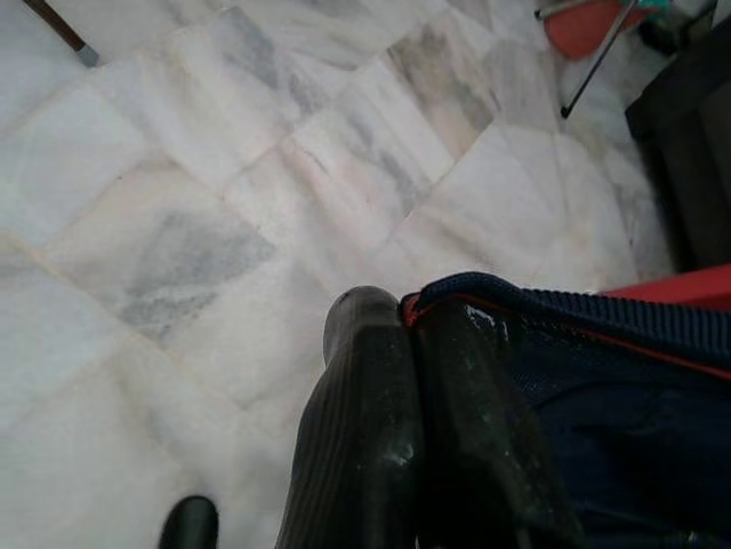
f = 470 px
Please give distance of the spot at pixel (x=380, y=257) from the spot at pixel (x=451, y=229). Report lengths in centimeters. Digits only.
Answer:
20.5
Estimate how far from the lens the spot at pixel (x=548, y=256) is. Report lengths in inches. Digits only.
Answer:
45.1
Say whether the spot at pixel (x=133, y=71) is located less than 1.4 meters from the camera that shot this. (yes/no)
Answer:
Yes.
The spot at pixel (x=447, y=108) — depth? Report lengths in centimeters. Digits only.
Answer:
113.3
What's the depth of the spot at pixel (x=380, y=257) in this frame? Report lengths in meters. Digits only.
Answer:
0.897
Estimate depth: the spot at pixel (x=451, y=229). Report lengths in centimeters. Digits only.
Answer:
101.0
